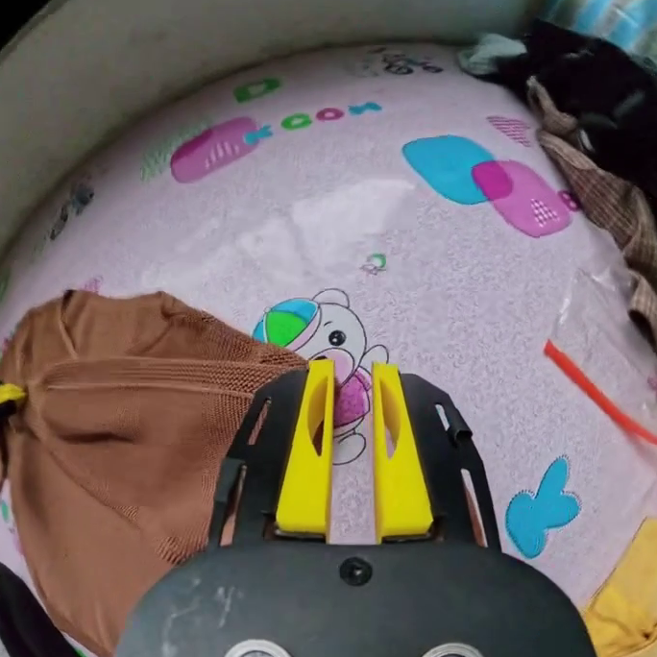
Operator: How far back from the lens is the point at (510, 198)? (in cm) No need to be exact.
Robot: around 27 centimetres
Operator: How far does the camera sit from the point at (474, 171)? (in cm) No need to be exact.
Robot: around 29 centimetres
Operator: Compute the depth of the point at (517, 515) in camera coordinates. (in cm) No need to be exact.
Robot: around 17 centimetres
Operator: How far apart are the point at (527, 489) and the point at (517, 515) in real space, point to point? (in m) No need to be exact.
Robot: around 0.03 metres
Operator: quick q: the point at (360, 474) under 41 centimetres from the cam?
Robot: yes
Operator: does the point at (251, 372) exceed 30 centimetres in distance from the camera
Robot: no
